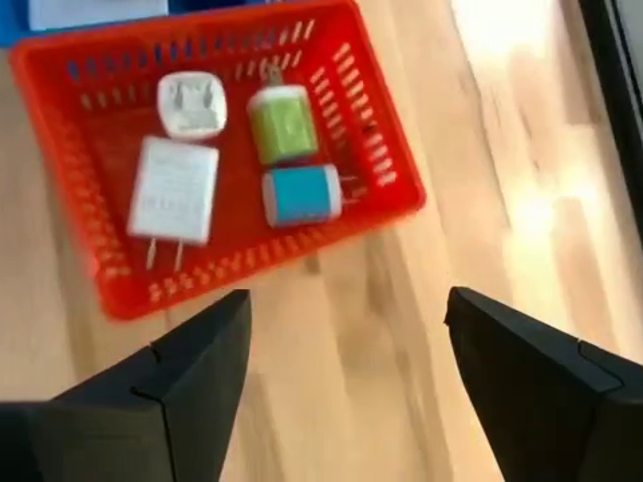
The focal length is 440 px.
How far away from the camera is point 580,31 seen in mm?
360

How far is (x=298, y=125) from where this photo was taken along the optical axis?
0.225 meters

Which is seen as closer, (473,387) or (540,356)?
(540,356)

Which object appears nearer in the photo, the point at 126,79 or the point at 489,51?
the point at 126,79

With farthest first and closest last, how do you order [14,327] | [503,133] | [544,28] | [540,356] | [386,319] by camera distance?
[544,28] > [503,133] > [386,319] > [14,327] > [540,356]

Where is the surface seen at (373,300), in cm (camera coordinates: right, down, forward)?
(3.1, 3.6, 26.4)

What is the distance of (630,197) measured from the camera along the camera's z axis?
35.4 centimetres

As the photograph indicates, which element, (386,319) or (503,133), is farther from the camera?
(503,133)

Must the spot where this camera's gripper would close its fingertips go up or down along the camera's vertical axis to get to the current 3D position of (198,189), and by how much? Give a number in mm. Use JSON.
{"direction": "up", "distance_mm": 43}

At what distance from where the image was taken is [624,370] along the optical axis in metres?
0.065

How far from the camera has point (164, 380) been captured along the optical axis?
0.062 metres

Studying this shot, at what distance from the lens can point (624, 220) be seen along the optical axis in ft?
1.146

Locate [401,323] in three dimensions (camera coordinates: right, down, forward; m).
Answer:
(0.049, 0.051, 0.269)

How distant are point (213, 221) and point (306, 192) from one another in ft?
0.175

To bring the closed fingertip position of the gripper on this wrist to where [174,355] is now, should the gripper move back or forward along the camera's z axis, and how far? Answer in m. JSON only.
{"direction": "back", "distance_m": 0.039}

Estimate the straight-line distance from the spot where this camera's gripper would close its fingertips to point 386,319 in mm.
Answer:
162

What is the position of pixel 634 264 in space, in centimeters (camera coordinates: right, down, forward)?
(25.1, 1.9, 34.8)

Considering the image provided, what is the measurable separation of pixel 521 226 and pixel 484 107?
0.090 m

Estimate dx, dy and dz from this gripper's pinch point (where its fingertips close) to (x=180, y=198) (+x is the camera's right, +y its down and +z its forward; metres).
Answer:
(-0.077, -0.038, 0.097)

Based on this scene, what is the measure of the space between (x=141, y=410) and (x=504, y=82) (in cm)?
34.2

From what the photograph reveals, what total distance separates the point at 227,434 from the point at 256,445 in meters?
0.160

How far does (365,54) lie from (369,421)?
20.1cm

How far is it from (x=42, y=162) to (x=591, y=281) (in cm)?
36.9

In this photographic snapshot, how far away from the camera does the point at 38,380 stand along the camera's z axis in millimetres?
201

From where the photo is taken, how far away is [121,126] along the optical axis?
0.732 ft

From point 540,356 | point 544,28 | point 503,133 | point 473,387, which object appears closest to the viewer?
point 540,356

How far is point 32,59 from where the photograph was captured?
0.165m
